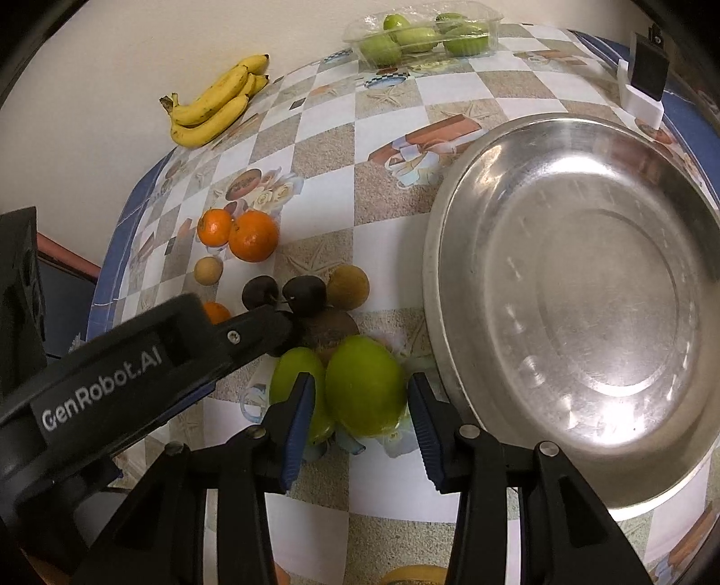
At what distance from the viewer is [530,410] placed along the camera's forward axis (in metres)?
0.11

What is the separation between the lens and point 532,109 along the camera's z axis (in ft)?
0.50

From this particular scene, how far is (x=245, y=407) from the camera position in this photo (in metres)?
0.18

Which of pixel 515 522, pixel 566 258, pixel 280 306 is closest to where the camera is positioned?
pixel 515 522

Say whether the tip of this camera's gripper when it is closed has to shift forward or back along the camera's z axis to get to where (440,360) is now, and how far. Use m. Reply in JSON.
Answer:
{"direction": "back", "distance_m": 0.020}

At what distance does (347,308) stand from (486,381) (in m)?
0.09

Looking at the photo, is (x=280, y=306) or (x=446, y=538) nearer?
(x=446, y=538)

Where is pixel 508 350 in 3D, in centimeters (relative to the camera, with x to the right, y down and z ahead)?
(7.6, 2.1, 12.4)

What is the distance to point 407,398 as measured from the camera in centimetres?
12.2

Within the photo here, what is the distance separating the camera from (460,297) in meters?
0.13

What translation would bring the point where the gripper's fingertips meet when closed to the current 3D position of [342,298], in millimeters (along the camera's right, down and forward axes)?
(-10, -43, 24)

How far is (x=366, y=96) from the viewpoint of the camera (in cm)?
22.4

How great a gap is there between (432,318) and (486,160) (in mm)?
99

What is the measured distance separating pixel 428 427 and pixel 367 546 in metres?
0.11

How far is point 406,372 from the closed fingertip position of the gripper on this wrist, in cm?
2.9

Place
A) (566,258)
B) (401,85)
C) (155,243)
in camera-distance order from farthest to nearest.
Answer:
(155,243), (401,85), (566,258)

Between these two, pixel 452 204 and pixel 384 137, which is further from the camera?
pixel 384 137

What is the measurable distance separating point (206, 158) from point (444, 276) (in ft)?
1.33

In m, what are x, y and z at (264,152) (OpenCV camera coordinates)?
(-0.106, -0.175, 0.260)

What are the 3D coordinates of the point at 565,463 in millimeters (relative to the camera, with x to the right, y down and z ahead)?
(61, 45, 54)

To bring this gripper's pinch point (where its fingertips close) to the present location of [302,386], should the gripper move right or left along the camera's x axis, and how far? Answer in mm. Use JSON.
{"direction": "left", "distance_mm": 24}

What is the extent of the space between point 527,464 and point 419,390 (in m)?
0.05

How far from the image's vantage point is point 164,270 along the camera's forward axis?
0.28 meters

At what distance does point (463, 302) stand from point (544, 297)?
50 millimetres

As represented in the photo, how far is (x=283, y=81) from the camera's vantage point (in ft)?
1.08

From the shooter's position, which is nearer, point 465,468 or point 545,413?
point 465,468

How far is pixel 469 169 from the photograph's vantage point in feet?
0.42
